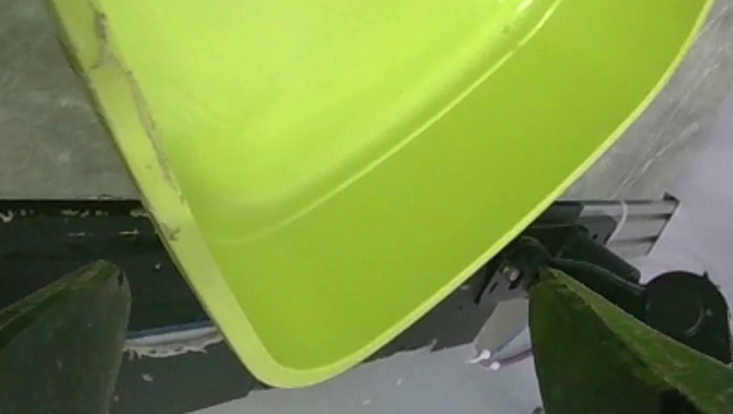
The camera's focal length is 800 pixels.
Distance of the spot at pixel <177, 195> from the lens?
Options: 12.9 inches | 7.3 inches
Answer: 7.3 inches
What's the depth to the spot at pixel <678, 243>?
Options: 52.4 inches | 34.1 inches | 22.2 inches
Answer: 34.1 inches
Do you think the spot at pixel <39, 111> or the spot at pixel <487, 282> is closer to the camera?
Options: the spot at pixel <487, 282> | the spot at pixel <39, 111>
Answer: the spot at pixel <39, 111>
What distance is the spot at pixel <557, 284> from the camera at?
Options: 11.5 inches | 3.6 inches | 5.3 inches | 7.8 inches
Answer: 5.3 inches
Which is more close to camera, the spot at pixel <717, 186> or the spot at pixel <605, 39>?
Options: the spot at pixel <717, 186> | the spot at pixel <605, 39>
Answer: the spot at pixel <605, 39>
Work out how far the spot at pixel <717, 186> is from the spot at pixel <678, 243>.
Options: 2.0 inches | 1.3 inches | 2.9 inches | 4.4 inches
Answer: 2.9 inches
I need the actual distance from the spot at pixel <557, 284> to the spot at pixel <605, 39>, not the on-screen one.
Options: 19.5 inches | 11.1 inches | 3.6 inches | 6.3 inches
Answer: 11.1 inches
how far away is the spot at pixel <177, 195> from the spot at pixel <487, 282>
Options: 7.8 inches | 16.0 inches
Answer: 16.0 inches
